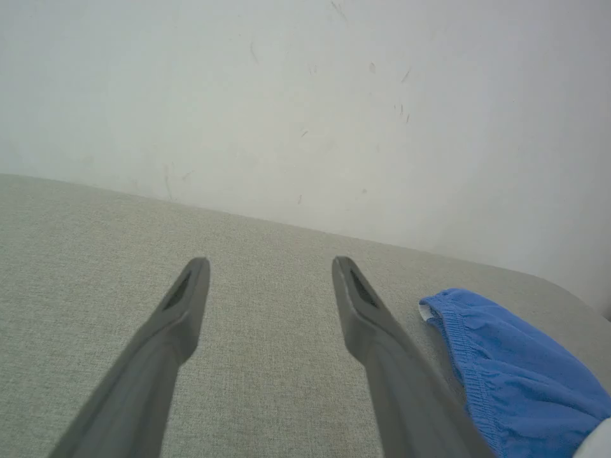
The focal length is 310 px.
Can you measure point (55, 137) to point (266, 113)?
Options: 383mm | 178mm
383mm
please estimate depth for point (62, 408)
Options: 584mm | 1066mm | 175mm | 319mm
175mm
Ranking point (296, 286) and point (266, 113) by distance from the camera, which comes out farther?
Options: point (296, 286) | point (266, 113)
point (266, 113)
Which one is farther, camera-wise: point (343, 406) or point (346, 125)?
Options: point (346, 125) | point (343, 406)
point (346, 125)
Range to point (502, 69)?
Options: 562mm | 271mm
562mm
